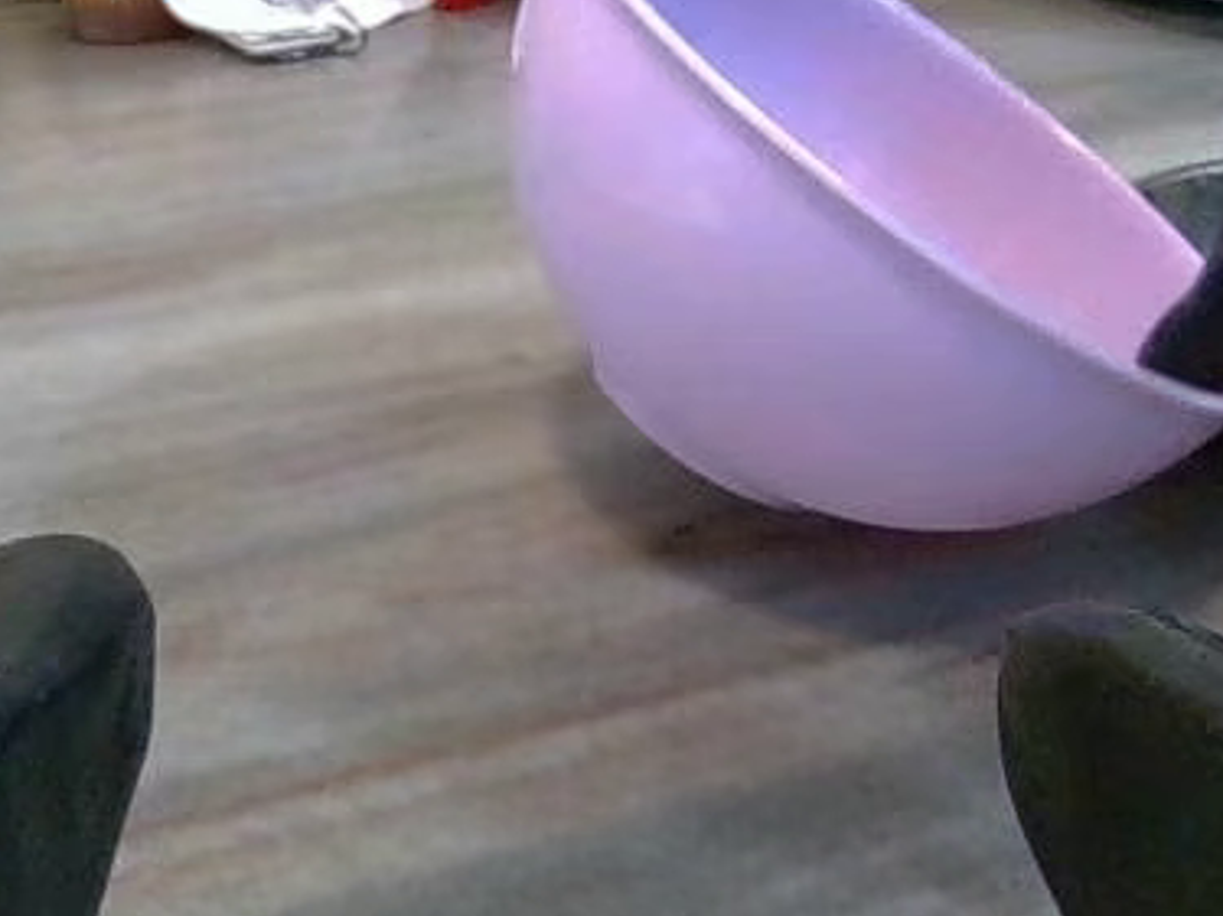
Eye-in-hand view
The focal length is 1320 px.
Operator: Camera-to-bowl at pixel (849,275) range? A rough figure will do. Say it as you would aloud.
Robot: Seventeen centimetres.
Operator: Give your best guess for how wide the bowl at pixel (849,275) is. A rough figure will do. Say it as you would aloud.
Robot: Twelve centimetres.
